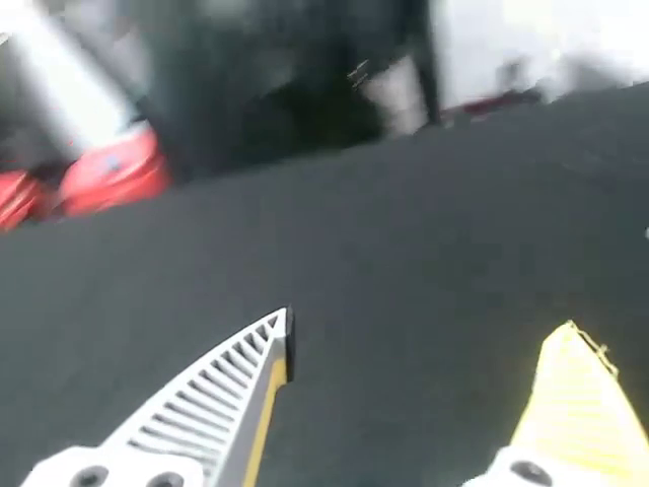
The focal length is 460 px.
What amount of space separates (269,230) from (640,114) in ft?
1.096

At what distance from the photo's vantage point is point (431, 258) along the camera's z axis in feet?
1.102

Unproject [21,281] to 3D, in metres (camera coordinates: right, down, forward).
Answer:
(-0.271, 0.040, 0.430)

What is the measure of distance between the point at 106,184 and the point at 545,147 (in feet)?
2.722

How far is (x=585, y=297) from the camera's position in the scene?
0.937 ft

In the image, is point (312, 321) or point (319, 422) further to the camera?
point (312, 321)

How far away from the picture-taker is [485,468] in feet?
0.763

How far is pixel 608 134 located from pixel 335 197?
234 mm

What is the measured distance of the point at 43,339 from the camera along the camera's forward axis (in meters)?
0.372

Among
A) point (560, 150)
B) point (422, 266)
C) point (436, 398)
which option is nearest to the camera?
point (436, 398)

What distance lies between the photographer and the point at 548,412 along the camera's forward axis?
0.088m

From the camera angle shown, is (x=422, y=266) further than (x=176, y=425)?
Yes

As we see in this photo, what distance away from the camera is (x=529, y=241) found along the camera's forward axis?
12.81 inches

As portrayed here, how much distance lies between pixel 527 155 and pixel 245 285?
258 mm

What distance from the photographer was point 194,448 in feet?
0.263

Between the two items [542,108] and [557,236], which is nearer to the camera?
[557,236]

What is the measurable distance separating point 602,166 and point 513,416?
0.224 m

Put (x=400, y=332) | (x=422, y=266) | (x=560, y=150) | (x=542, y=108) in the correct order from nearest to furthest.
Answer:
(x=400, y=332)
(x=422, y=266)
(x=560, y=150)
(x=542, y=108)

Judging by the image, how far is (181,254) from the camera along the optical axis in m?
0.404

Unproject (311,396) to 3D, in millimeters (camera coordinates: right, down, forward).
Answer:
(-1, 97, 283)

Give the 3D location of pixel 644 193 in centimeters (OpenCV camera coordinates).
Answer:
(23.9, -3.2, 33.3)

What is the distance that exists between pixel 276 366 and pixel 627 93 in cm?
45.5

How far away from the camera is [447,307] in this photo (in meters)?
0.303
